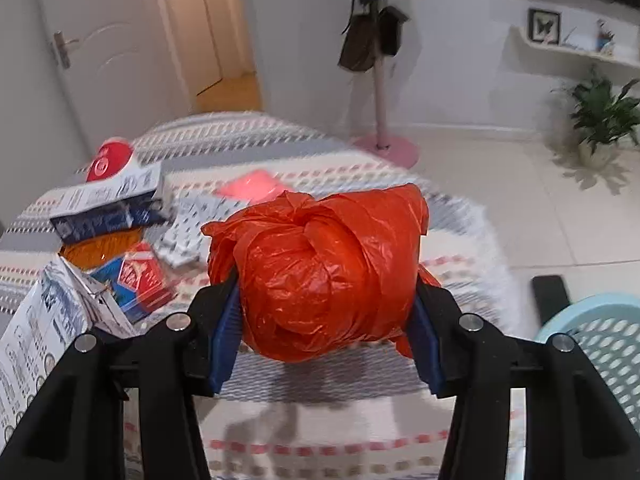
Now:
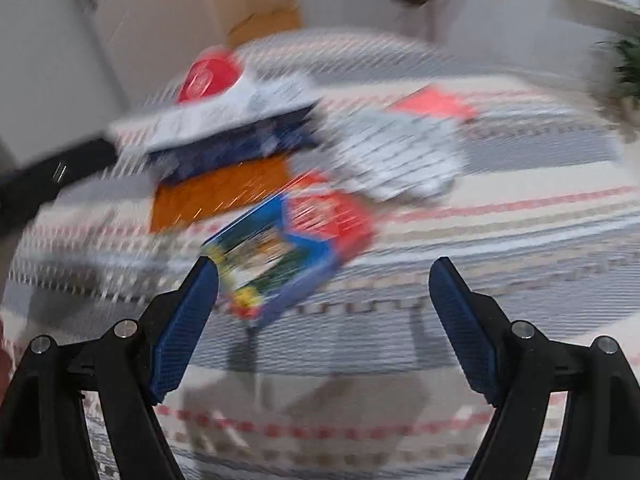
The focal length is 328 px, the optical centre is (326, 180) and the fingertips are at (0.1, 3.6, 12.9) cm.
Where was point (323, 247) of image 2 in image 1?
[129, 296]
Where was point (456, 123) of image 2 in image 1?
[244, 206]
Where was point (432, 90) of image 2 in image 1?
[263, 173]
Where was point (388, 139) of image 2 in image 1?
[199, 219]
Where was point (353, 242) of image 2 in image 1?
[151, 295]
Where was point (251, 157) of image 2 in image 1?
[119, 227]
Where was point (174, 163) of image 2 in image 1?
[69, 228]
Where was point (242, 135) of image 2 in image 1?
[111, 211]
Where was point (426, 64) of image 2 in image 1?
[283, 145]
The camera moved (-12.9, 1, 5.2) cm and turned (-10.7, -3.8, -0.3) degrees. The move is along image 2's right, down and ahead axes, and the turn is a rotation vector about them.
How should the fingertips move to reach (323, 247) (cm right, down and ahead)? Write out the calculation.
In image 1: (129, 296)
Lens distortion: too large to triangulate
Depth ≈ 16.9 cm
Right of the camera = (x - centre x) · depth / focal length = (323 - 326) · 16.9 / 328 = -0.2 cm
Down from the camera = (y - centre y) · depth / focal length = (247 - 180) · 16.9 / 328 = 3.5 cm
Offset = (right, down, depth) - fingertips = (-0.2, 3.5, 16.9) - (0.1, 3.6, 12.9) = (-0.3, -0.1, 4.0) cm
Is that point where the fingertips would close? no
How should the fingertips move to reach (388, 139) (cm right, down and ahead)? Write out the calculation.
In image 1: (199, 219)
Lens distortion: small
Without the rotation = (199, 219) rotated by (10.7, 3.8, 0.3) degrees = (224, 157)
Shift in x = 224 - 388 = -164 px
Pixels from centre = 224 - 326 = -102 px
Depth = (focal length · move right - pixels from centre · move ahead) / shift = (328 · (-12.9) - (-102) · 5.2) / (-164) = (-4231.2 - (-530.4)) / (-164) = -3700.8 / (-164) = 22.6 cm
Right of the camera = (x - centre x) · depth / focal length = (388 - 326) · 22.6 / 328 = 4.3 cm
Down from the camera = (y - centre y) · depth / focal length = (139 - 180) · 22.6 / 328 = -2.8 cm
Offset = (right, down, depth) - fingertips = (4.3, -2.8, 22.6) - (0.1, 3.6, 12.9) = (4.2, -6.4, 9.7) cm
Is that point where the fingertips would close? no
